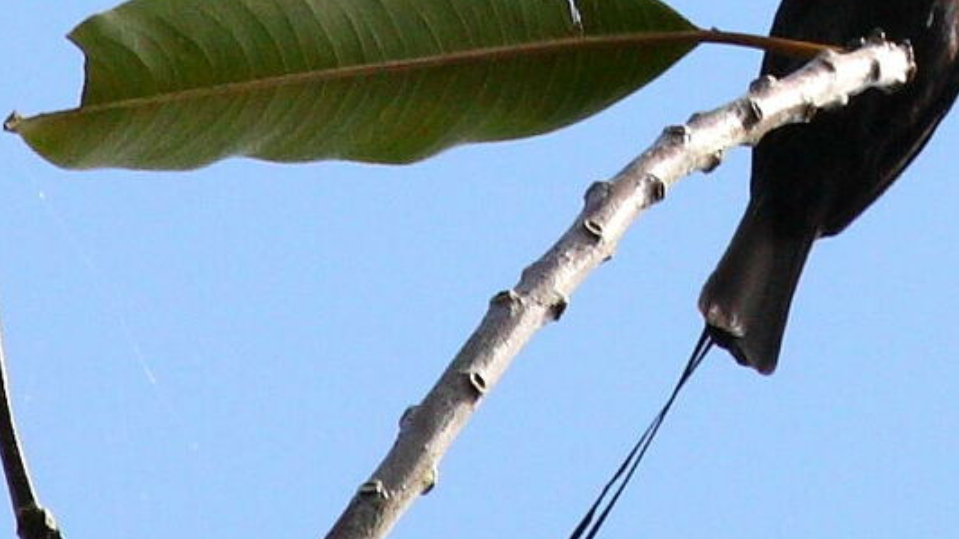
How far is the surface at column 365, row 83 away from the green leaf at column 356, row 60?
The real-world distance between the surface at column 365, row 83 and the green leaf at column 356, row 60 is approximately 0.5 cm.

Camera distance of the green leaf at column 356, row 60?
The camera sees the green leaf at column 356, row 60 at a depth of 56.5 cm.

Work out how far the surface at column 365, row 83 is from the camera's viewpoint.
The range from the camera to the surface at column 365, row 83 is 56.6 cm.

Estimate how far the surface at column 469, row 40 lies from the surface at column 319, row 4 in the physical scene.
As the crow flies, the surface at column 319, row 4 to the surface at column 469, row 40 is 3.1 cm.

